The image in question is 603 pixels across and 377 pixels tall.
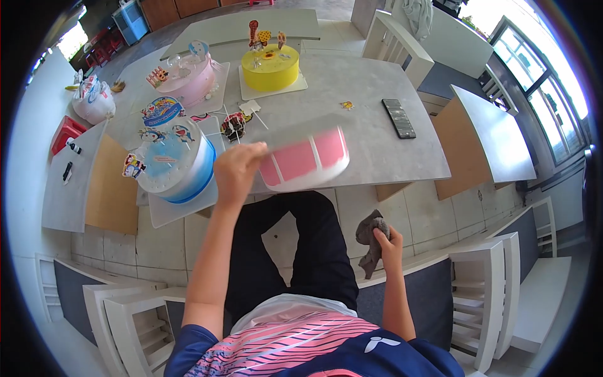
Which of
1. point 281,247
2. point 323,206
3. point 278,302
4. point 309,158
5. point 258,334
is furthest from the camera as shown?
point 281,247

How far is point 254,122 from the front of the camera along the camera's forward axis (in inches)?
19.77

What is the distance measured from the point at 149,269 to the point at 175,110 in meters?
0.96

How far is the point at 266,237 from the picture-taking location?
895 millimetres

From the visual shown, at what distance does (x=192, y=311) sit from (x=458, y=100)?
125.4cm

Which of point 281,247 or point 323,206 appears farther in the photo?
point 281,247

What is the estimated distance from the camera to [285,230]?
901 mm

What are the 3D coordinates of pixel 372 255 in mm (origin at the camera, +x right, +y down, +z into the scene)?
(152, 130, 382)

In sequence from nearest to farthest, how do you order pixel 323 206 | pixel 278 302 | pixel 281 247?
pixel 278 302
pixel 323 206
pixel 281 247

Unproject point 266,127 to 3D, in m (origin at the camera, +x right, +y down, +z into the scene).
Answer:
(-0.097, -0.185, 0.500)

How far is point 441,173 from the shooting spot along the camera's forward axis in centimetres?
50.1

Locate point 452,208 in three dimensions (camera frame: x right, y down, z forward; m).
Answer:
(1.013, 0.092, 1.009)

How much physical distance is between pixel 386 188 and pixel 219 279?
90.6 cm

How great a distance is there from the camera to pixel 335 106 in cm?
53.4

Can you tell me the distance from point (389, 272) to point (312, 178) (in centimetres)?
25.7

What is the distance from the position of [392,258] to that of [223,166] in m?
0.36

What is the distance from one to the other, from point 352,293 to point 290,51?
0.77 meters

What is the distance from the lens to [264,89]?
1.746 ft

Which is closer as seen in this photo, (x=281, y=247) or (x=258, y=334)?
(x=258, y=334)

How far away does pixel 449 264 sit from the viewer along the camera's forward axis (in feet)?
2.05

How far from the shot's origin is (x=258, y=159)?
11.02 inches

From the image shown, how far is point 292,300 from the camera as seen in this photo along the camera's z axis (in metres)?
0.40
